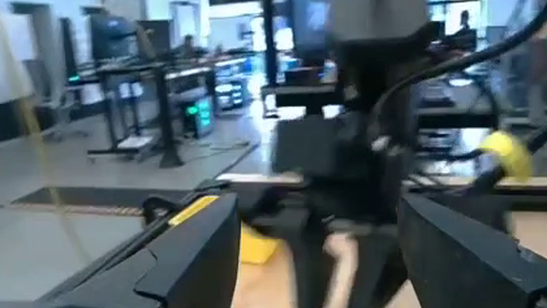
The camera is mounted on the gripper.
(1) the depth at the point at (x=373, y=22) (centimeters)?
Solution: 23.1
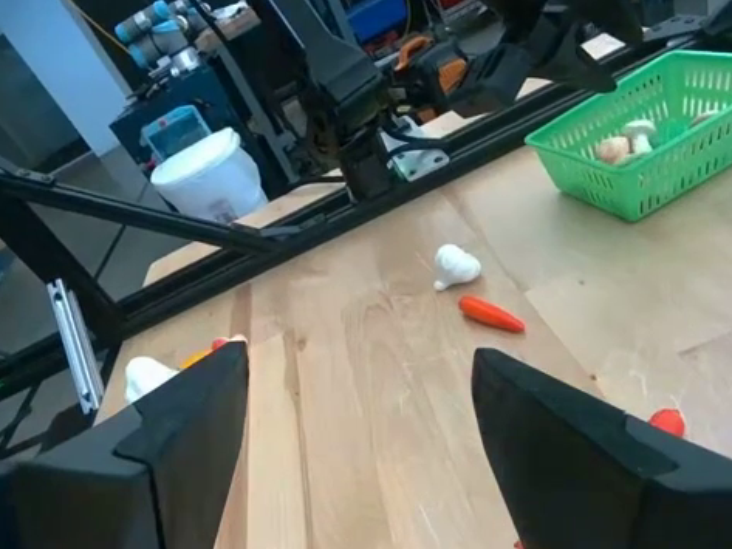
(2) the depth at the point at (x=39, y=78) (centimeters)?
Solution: 399.5
